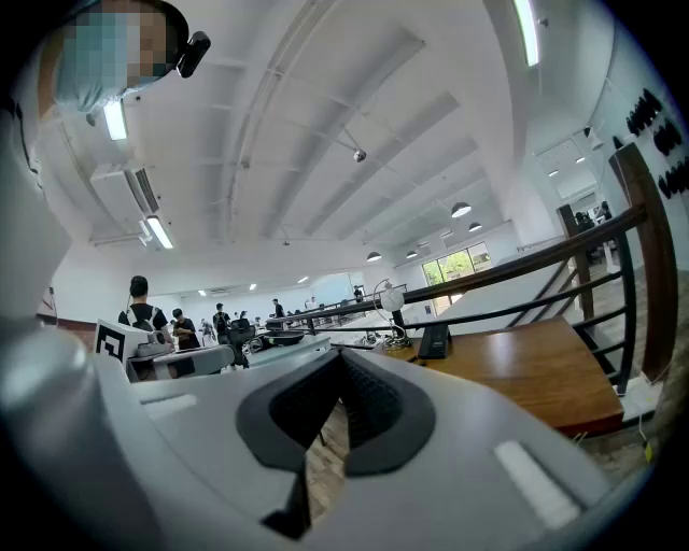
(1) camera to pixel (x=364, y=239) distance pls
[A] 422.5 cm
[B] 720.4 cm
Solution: B
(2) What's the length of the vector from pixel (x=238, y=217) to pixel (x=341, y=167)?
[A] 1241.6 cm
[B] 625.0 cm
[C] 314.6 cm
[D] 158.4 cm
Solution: C
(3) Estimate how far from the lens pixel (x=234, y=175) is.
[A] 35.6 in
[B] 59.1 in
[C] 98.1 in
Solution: C
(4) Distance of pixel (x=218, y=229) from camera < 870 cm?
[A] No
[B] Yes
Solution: B
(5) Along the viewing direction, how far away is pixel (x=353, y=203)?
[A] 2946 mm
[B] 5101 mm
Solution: B
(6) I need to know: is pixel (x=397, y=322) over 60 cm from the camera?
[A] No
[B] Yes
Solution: B
